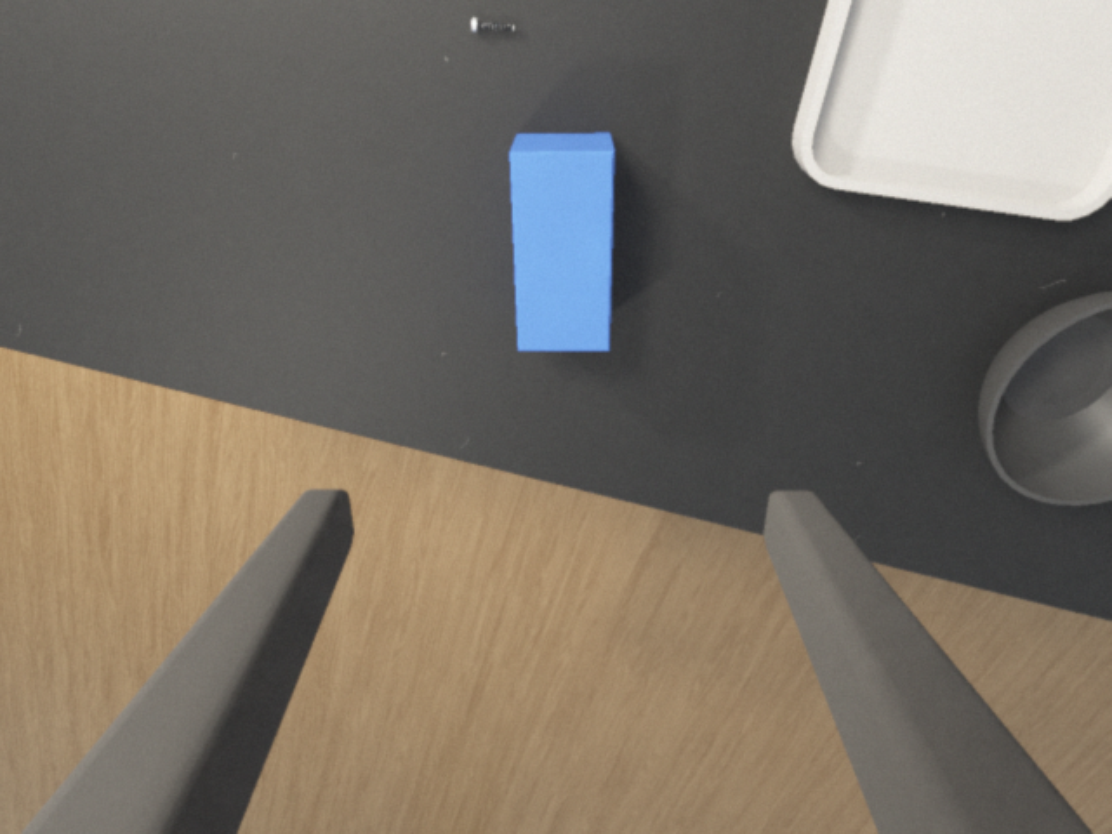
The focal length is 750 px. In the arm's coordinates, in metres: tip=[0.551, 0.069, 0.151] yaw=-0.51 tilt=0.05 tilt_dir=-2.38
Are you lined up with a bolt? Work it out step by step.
Bolt: at (490, 26)
Spot straight below the gripper: (568, 154)
Error right in the picture ≈ -0.035 m
Error up in the picture ≈ 0.046 m
Picture right, in the arm's axes = (cos(yaw), sin(yaw)) = (cos(-0.51), sin(-0.51)) = (0.873, -0.488)
Picture up, in the arm's axes = (-sin(yaw), cos(yaw)) = (0.488, 0.873)
Move = error right · picture right + error up · picture up = -0.035 · (0.873, -0.488) + 0.046 · (0.488, 0.873) = (-0.008, 0.057) m
Target = tip + move = (0.551, 0.069) + (-0.008, 0.057) = (0.543, 0.126) m
Length of the move = √((-0.008)² + 0.057²) = 0.058 m
Lined up (within 0.02 m)? 0.058 ≥ 0.02, so no
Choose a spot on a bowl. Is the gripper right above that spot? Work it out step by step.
Bowl: at (1053, 405)
Spot straight below the gripper: (568, 154)
Error right in the picture ≈ 0.272 m
Error up in the picture ≈ -0.140 m
Picture right, in the arm's axes = (cos(yaw), sin(yaw)) = (cos(-0.51), sin(-0.51)) = (0.873, -0.488)
Picture up, in the arm's axes = (-sin(yaw), cos(yaw)) = (0.488, 0.873)
Move = error right · picture right + error up · picture up = 0.272 · (0.873, -0.488) + (-0.140) · (0.488, 0.873) = (0.169, -0.255) m
Target = tip + move = (0.551, 0.069) + (0.169, -0.255) = (0.720, -0.186) m
Length of the move = √(0.169² + (-0.255)²) = 0.306 m
Lined up (within 0.02 m)? 0.306 ≥ 0.02, so no
